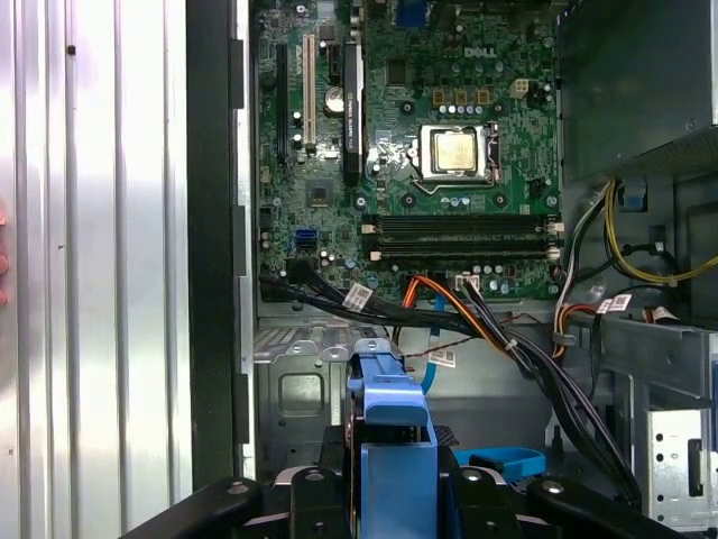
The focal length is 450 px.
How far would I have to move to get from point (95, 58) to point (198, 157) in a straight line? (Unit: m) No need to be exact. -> 0.26
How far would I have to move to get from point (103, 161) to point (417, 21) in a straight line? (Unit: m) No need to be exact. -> 0.28
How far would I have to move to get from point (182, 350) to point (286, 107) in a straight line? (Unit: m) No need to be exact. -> 0.22
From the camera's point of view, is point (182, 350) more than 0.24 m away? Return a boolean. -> true
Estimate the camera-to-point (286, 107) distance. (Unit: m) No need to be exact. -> 0.35
